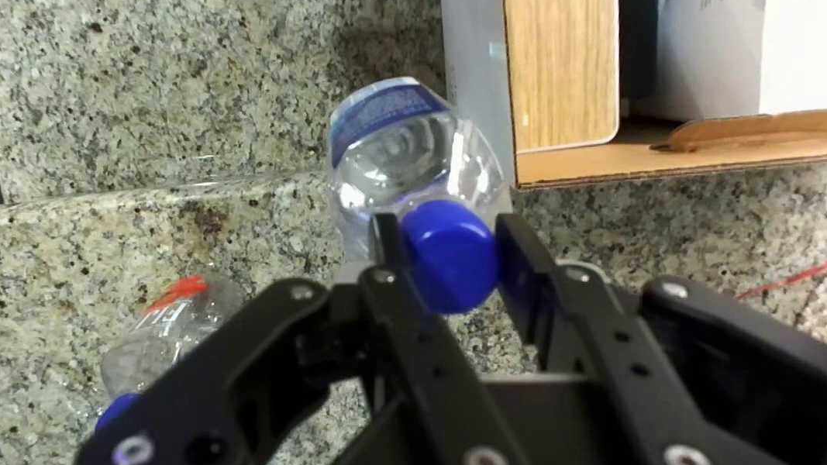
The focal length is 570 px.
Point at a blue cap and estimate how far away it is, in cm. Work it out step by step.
Position in the image: (450, 256)
Edge pixels: (438, 200), (468, 311)
Apparent span = sqrt((468 - 438)^2 + (311 - 200)^2) = 115 px
Real span: about 3.2 cm
Distance = focal length * real span / apparent span = 570 * 3.2 / 115 = 15.9 cm
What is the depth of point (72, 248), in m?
0.47
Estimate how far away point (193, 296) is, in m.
0.41
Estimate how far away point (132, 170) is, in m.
0.57
